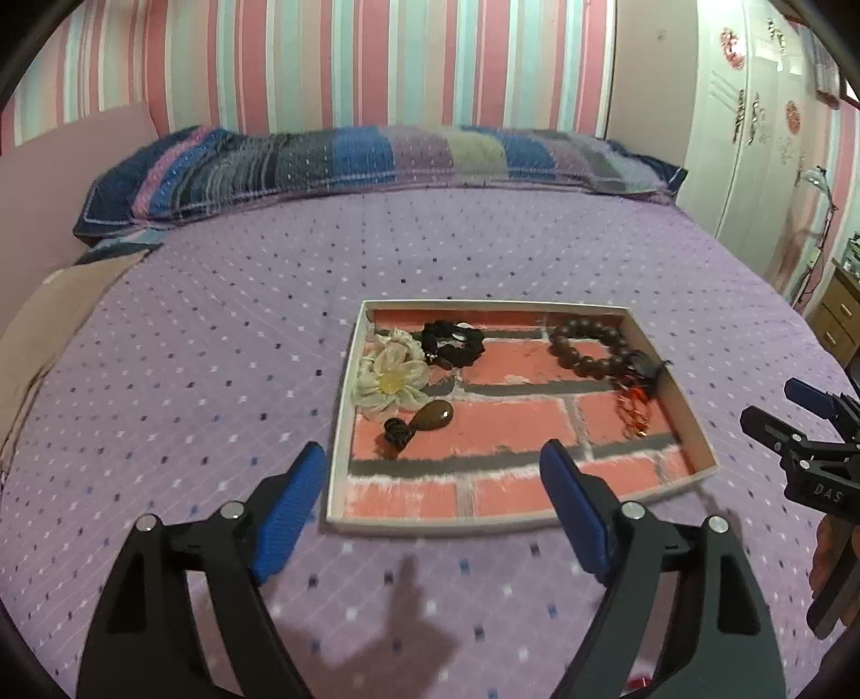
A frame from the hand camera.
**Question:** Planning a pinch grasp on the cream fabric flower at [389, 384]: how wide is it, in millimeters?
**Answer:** 68 mm

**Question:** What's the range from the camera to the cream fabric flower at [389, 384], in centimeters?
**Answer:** 28.6 cm

